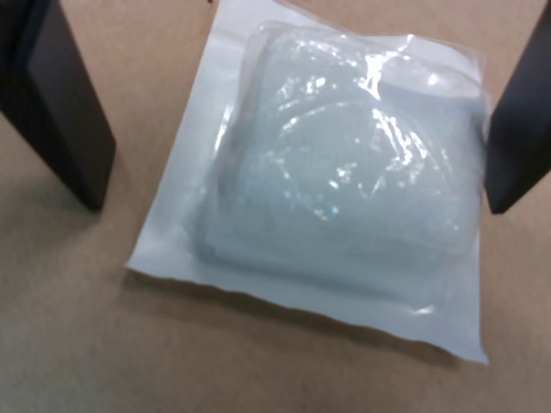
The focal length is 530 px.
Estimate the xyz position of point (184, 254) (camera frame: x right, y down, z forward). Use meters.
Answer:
(-0.019, 0.010, 0.110)

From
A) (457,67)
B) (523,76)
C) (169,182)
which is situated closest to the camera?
(523,76)

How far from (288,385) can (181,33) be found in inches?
3.81

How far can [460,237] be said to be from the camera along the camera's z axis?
0.335 feet

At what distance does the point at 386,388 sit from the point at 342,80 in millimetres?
62

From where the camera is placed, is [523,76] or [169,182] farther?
[169,182]

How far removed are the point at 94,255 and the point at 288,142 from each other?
0.157ft

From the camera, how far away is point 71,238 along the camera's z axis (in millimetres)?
113

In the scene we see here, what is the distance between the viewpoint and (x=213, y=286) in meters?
0.108

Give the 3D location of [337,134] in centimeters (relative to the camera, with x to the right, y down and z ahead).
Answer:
(1.1, -1.3, 10.1)

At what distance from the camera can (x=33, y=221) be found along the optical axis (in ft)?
0.373

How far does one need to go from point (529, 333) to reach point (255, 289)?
62 millimetres

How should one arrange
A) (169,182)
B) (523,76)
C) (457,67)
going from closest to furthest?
(523,76) → (169,182) → (457,67)

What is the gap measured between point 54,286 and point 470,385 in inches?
3.42

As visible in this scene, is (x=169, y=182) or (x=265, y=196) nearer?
(x=265, y=196)

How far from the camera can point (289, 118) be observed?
4.01 inches

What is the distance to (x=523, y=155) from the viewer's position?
0.097 metres

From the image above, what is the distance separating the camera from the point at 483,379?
0.366 feet

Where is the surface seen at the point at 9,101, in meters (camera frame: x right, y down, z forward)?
(-0.042, -0.017, 0.085)

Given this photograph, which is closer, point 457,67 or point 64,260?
point 64,260

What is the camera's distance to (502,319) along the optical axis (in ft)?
0.390

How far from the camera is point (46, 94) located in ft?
0.284
